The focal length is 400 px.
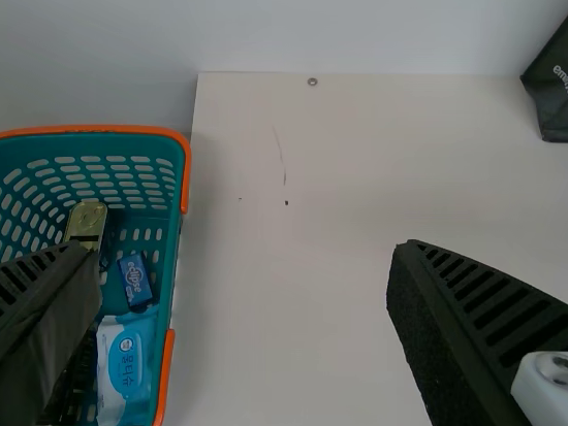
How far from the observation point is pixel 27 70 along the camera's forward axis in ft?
1.880

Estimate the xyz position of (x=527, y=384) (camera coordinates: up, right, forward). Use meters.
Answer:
(-0.028, 0.039, 0.065)

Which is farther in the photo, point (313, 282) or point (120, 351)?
point (120, 351)

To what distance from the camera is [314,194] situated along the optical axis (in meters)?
0.508

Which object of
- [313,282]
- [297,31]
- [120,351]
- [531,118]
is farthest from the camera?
[531,118]

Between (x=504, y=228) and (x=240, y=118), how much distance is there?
368mm

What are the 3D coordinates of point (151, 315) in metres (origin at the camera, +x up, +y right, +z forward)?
(-0.137, -0.177, 0.531)

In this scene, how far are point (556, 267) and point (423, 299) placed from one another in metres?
0.482

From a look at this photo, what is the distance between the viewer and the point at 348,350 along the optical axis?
425 mm

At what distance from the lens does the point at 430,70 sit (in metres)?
0.602

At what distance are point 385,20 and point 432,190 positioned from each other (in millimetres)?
228

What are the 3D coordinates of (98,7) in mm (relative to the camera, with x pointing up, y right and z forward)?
(256, -231, 492)

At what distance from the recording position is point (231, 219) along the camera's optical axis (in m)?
0.489

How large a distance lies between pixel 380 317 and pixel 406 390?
0.077 meters

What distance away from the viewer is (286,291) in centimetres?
45.1

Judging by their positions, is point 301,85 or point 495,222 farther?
point 301,85

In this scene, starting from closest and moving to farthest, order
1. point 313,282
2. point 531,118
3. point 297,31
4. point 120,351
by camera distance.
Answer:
1. point 313,282
2. point 120,351
3. point 297,31
4. point 531,118

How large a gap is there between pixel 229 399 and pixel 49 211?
1.256 ft

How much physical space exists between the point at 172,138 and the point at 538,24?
1.635 ft

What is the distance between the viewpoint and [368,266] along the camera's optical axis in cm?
46.8

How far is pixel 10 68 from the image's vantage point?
0.568 metres

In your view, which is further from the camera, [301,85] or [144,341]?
[301,85]

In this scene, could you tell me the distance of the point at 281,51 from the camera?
562 millimetres
